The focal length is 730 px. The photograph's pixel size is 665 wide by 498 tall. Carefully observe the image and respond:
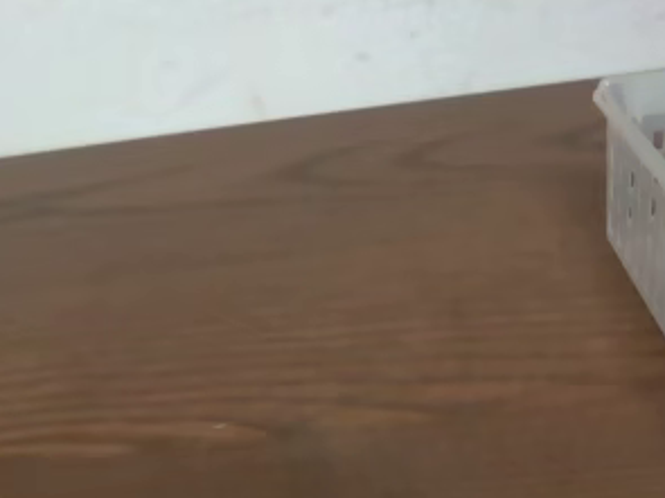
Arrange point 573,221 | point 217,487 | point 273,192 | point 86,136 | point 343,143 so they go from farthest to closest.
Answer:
point 86,136 → point 343,143 → point 273,192 → point 573,221 → point 217,487

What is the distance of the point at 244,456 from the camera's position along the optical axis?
31.7cm

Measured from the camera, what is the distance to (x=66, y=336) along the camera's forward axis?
0.407 metres

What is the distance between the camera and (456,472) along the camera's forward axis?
0.967 feet

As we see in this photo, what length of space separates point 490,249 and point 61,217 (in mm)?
302

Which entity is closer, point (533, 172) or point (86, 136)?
point (533, 172)

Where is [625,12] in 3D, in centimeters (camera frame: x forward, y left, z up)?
(57.7, -22.9, 18.5)

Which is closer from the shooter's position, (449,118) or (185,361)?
(185,361)

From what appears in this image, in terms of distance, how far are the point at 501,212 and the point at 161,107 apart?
306mm

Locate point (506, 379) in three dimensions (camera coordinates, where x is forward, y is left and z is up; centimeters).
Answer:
(33.4, -8.0, -6.0)

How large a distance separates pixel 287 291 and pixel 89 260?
143 mm

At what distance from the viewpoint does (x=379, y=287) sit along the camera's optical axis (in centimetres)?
40.7

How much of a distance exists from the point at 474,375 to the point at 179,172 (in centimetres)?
31.1

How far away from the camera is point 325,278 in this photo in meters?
0.420

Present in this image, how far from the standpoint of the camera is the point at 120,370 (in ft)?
1.235

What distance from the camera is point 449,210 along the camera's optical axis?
46.4cm

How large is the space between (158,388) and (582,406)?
201 mm

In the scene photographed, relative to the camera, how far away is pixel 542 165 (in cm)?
49.6

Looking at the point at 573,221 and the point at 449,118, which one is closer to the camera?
the point at 573,221

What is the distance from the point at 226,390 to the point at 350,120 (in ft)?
1.002

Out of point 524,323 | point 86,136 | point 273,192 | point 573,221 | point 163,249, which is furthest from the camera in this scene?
point 86,136

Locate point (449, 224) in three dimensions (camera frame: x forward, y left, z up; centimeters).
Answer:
(45.1, -7.2, 1.5)

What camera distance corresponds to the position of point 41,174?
1.939 ft
